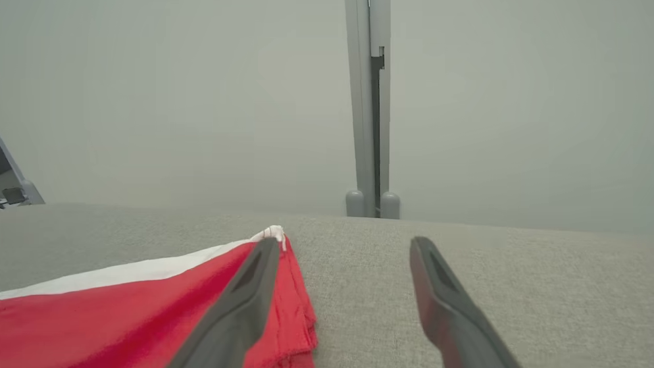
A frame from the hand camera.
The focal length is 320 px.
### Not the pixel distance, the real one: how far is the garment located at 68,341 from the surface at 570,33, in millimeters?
659

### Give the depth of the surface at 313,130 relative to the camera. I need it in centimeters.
64.8

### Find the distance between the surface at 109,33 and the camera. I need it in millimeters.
675

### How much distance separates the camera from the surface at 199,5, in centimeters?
60.5

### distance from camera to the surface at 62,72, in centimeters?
74.6

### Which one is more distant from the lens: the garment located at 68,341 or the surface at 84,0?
surface at 84,0

